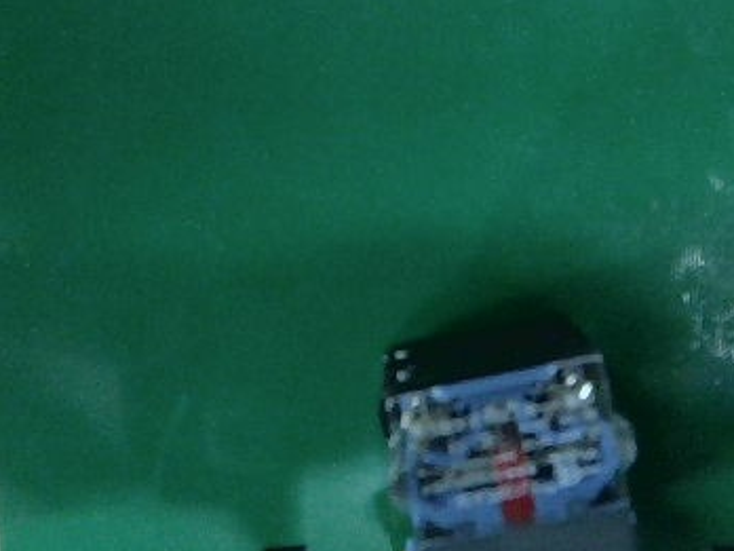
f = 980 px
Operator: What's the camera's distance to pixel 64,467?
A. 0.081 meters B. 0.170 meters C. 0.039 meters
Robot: B
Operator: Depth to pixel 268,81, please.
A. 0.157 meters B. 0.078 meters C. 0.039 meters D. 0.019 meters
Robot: A
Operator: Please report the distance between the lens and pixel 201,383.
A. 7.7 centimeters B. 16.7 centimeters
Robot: B
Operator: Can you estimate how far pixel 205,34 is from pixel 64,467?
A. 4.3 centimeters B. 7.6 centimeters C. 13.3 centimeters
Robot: B
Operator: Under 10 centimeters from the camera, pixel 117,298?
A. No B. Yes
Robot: A
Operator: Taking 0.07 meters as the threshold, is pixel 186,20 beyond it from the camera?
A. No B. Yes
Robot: B
